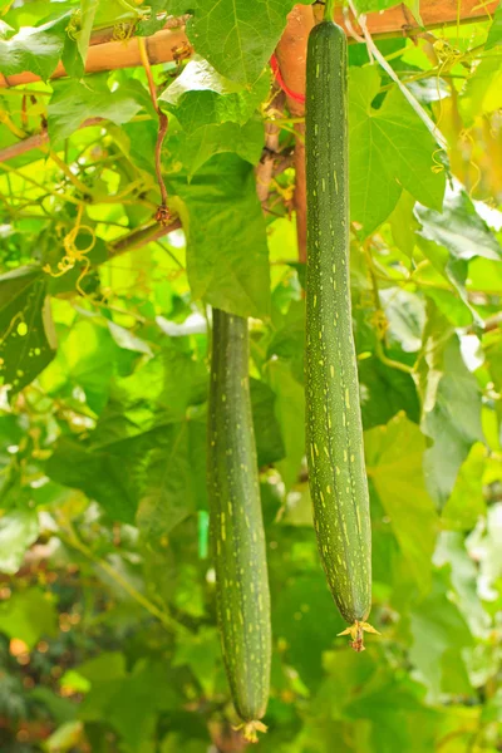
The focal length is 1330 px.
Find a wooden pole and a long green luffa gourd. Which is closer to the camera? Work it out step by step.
Wooden pole: pixel (296, 108), depth: about 110.5 cm
Long green luffa gourd: pixel (331, 341), depth: about 94.2 cm
Depths: 94.2 < 110.5
Answer: long green luffa gourd
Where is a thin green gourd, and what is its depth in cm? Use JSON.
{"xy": [237, 523], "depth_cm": 114.0}
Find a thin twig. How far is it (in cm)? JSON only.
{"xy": [161, 119], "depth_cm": 98.1}
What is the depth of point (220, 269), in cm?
117.8
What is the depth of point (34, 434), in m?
1.58
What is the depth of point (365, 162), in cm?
110.3
